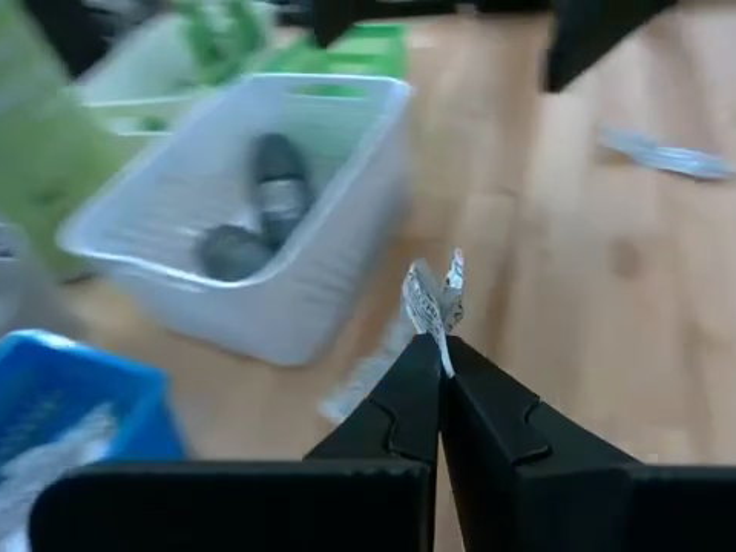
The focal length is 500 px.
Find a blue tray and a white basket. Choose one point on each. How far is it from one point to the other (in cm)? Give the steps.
Blue tray: at (42, 377), depth ≈ 27.9 cm
White basket: at (270, 316), depth ≈ 24.5 cm
Offset in the image plane ≈ 14.3 cm
Depth offset = 27.9 - 24.5 = 3.4 cm
Straight-line distance = √(offset in the image plane² + depth offset²) = √(14.3² + 3.4²) = 14.7 cm
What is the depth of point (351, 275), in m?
0.31
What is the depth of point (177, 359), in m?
0.32
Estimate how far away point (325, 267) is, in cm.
27.1
